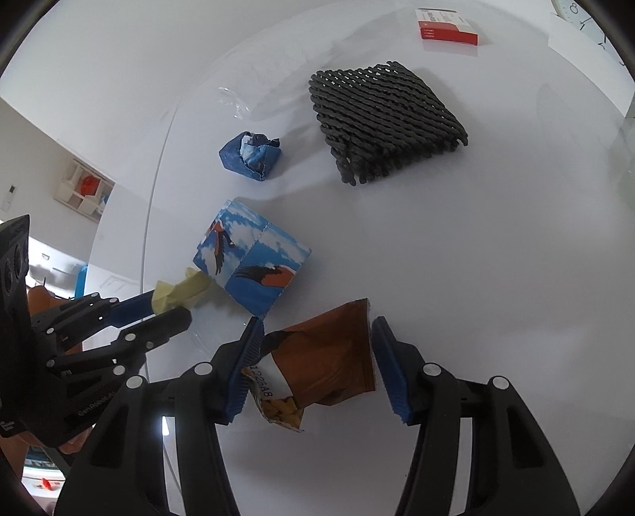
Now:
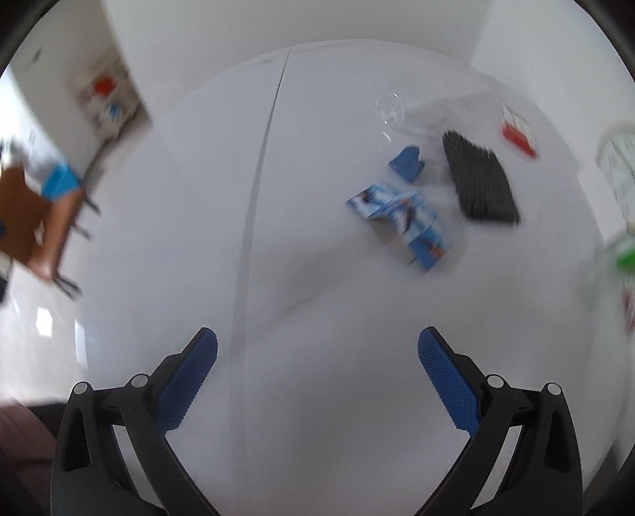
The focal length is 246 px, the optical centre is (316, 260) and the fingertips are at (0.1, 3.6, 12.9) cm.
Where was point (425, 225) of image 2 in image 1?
[246, 247]
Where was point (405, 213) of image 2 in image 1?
[215, 246]
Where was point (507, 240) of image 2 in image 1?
[445, 177]
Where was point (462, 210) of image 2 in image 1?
[349, 174]
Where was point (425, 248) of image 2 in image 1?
[253, 282]
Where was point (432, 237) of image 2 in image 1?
[259, 262]
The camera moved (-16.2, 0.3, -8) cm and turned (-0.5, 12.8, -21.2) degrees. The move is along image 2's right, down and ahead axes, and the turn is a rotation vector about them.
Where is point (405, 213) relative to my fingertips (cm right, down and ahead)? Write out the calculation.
Same point in image 1: (215, 246)
Lens distortion: small
With the camera's turn undone = (215, 246) rotated by (0.5, -12.8, 21.2) degrees = (159, 191)
Disparity in x = 159 - 405 = -246 px
Pixels from centre = 159 - 316 = -157 px
Depth = (focal length * move right - pixels from centre * move ahead) / disparity = (246 * (-16.2) - (-157) * (-8)) / (-246) = (-3985.2 - 1256) / (-246) = -5241.2 / (-246) = 21.3 cm
Right of the camera ~ 8.1 cm
Down from the camera ~ -4.3 cm
From the fingertips = (right, down, depth) - fingertips = (8.1, -4.3, 21.3) - (0.1, 3.6, 12.9) = (8.0, -7.9, 8.4) cm
Would closing now pinch that exact spot? no
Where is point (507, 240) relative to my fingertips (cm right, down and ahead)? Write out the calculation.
Same point in image 1: (445, 177)
Lens distortion: too large to triangulate
Depth by eye ~ 23.3 cm
Right of the camera ~ 23.2 cm
Down from the camera ~ -2.5 cm
From the fingertips = (right, down, depth) - fingertips = (23.2, -2.5, 23.3) - (0.1, 3.6, 12.9) = (23.1, -6.1, 10.4) cm
Would closing now pinch that exact spot? no
